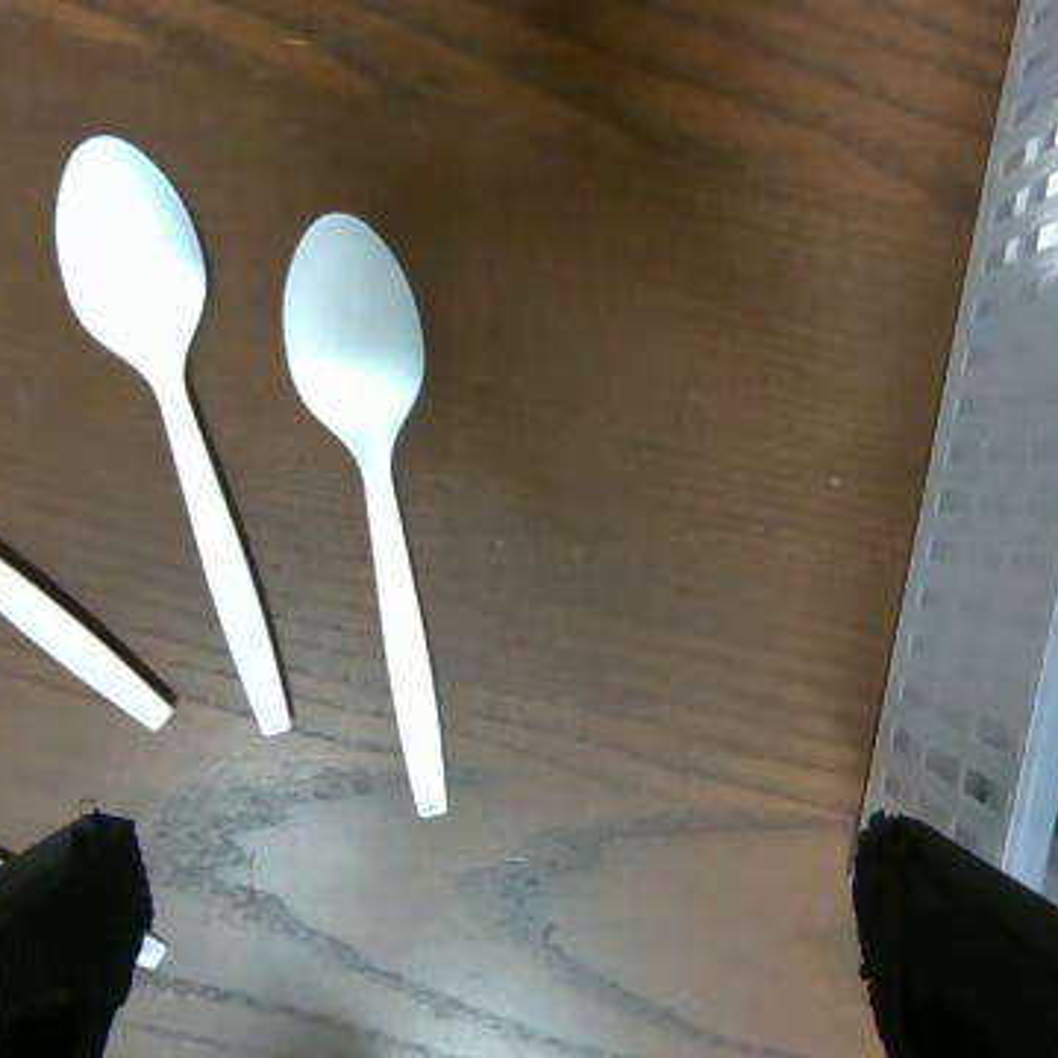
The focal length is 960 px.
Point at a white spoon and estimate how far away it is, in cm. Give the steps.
Location: (133, 265)
Opposite edges: (100, 137), (224, 635)
Apparent size = √((224 − 100)² + (635 − 137)²) = 513 px
Actual size ≈ 14.1 cm
Depth = focal length × actual size ÷ apparent size = 960 × 14.1 ÷ 513 = 26.4 cm
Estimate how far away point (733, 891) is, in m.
0.282
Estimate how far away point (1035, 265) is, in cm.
24.0
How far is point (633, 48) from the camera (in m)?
0.269
